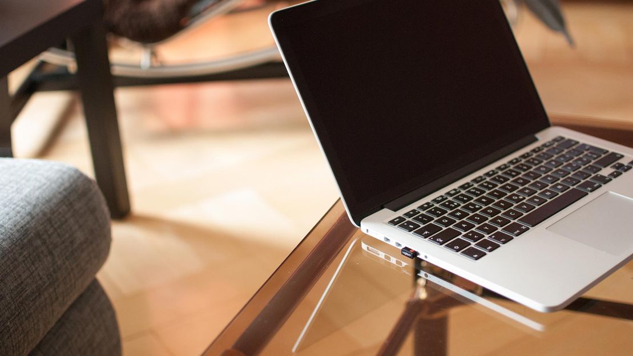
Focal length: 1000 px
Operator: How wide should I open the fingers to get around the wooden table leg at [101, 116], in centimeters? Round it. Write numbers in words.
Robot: five centimetres
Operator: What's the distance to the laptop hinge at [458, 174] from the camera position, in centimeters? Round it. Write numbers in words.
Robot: one hundred five centimetres
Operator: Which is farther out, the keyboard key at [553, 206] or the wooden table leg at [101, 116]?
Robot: the wooden table leg
